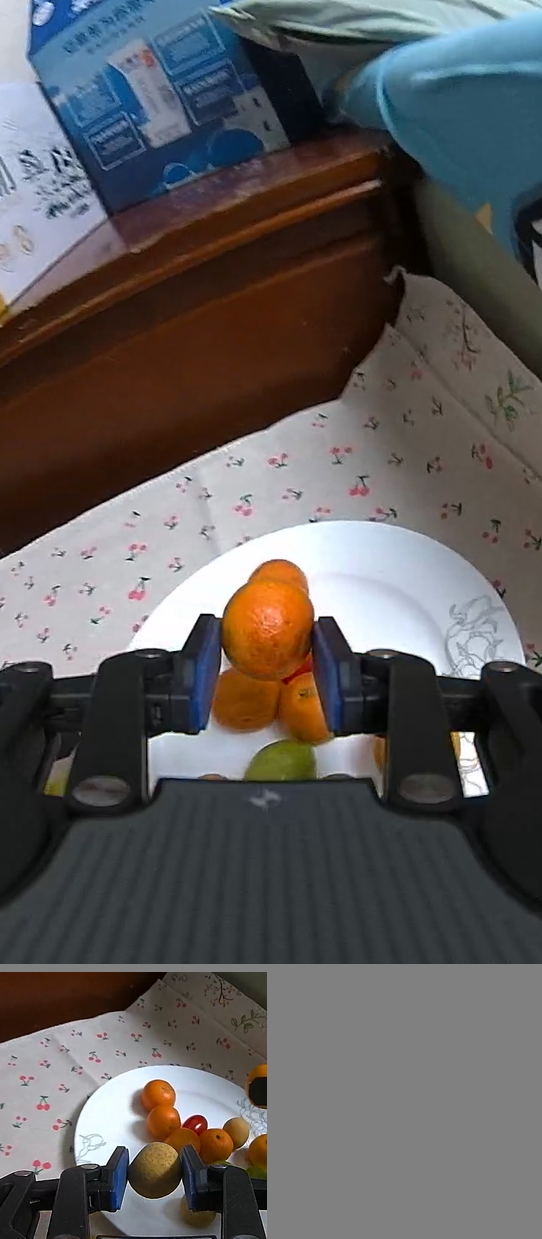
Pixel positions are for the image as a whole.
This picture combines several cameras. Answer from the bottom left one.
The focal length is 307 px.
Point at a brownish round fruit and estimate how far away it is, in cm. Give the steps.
Location: (236, 1132)
Edge pixels: (231, 1118), (244, 1143)
Span in the image = √((244 − 231)² + (1143 − 1118)²) = 28 px
Physical span ≈ 2.6 cm
Depth = focal length × physical span / span in the image = 307 × 2.6 / 28 = 28.5 cm
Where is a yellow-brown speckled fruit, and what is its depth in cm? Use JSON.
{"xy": [155, 1175], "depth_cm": 13.4}
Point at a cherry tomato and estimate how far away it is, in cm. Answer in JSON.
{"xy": [195, 1123], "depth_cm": 26.9}
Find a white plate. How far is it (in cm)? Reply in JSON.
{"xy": [107, 1099], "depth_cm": 28.1}
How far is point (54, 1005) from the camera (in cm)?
36.6
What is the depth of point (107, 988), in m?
0.396
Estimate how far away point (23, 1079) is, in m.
0.289
